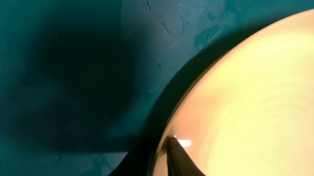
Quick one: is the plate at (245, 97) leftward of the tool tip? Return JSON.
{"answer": false}
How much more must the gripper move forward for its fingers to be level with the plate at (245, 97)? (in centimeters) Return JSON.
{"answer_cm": 1.7}
